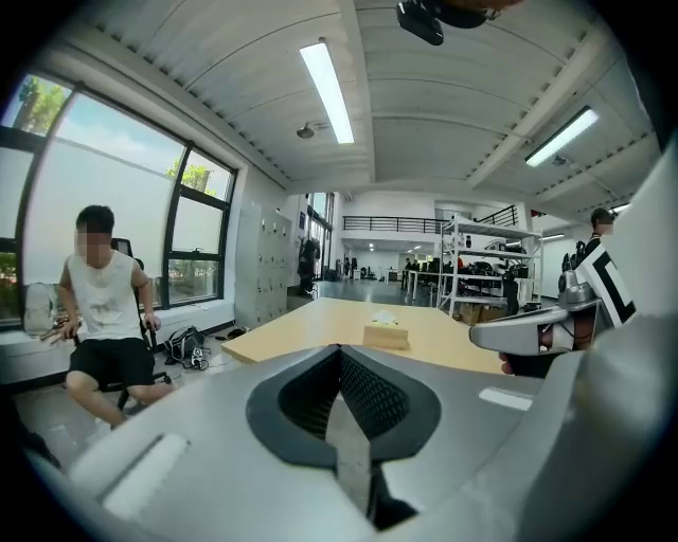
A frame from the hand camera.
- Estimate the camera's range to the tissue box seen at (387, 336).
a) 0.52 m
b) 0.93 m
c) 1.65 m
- a)
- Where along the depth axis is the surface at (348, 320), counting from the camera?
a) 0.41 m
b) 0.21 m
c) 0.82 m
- c)
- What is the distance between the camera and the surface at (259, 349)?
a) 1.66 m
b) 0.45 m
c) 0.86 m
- b)
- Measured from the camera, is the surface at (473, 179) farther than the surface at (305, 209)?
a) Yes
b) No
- b)
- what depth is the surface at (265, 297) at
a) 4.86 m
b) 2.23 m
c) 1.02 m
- b)
